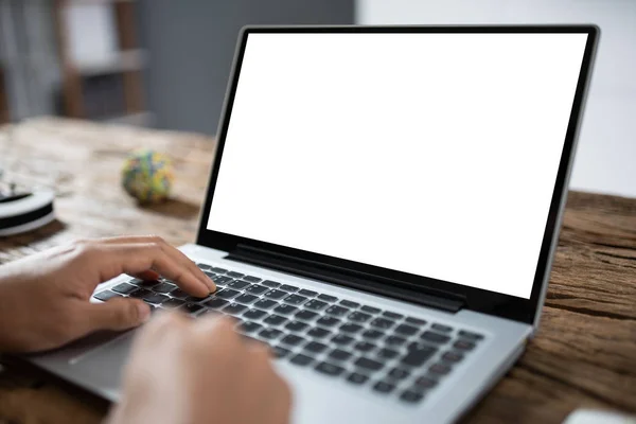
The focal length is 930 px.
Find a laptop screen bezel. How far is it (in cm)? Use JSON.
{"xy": [426, 283], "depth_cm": 81.7}
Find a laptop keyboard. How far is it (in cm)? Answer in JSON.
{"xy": [323, 330], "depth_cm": 76.0}
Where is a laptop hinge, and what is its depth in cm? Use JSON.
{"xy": [349, 278], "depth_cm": 85.6}
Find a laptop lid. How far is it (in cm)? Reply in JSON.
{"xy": [401, 159], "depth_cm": 85.5}
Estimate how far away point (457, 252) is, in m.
0.808
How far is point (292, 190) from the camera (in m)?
0.914
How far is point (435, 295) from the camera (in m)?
0.810
